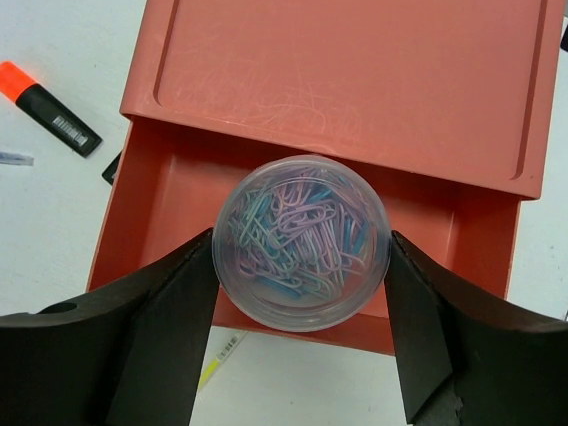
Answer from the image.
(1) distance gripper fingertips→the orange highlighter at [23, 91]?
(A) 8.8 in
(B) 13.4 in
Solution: B
